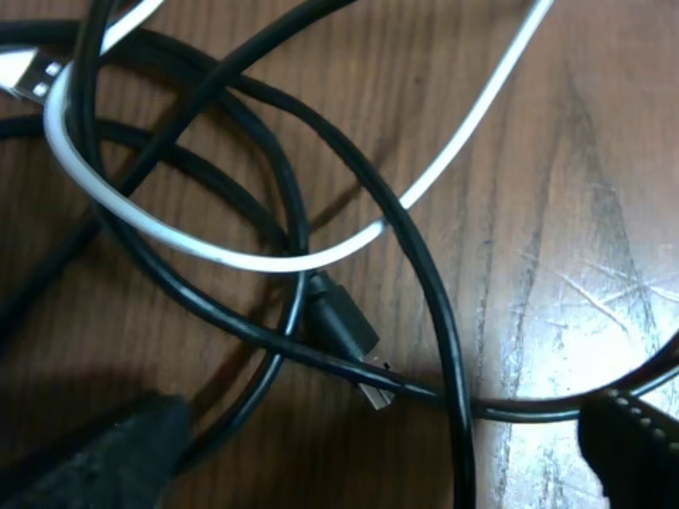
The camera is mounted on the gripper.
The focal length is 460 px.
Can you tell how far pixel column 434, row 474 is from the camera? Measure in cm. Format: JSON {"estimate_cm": 11.5}
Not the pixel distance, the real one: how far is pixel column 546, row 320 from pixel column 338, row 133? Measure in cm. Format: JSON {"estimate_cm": 7.6}
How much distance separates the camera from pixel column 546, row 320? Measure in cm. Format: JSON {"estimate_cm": 12.1}
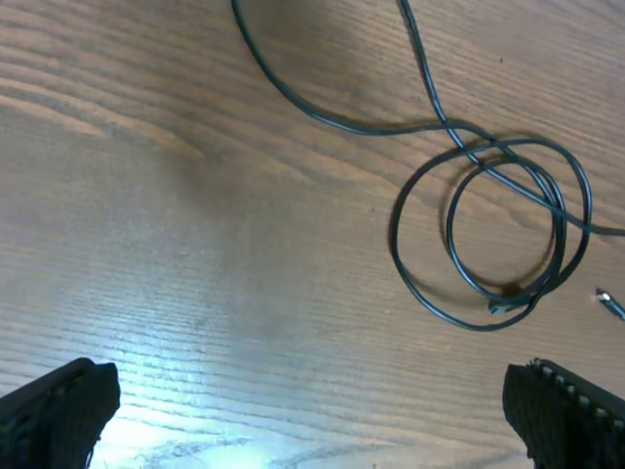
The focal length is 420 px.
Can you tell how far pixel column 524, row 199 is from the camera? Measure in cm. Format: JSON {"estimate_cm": 34.2}
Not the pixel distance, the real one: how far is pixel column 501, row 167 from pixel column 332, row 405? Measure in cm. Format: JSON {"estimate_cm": 22.6}
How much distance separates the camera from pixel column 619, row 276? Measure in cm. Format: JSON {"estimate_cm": 36.6}
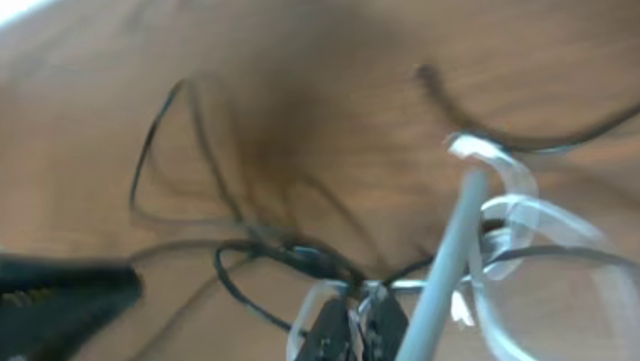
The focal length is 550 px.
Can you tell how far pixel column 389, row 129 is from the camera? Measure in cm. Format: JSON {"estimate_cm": 40.9}
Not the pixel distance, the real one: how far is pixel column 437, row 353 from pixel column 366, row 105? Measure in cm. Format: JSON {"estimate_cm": 18.7}
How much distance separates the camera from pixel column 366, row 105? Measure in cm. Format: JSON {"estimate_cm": 42.4}
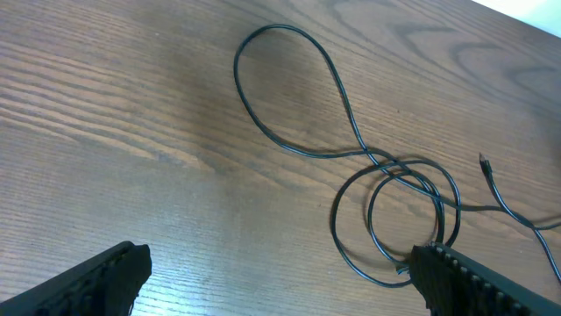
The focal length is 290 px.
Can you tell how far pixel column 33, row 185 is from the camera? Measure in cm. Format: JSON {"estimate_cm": 26.0}
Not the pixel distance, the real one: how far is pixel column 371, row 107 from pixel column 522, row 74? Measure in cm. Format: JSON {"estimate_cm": 28.7}
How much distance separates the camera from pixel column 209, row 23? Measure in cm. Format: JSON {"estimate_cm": 32.7}
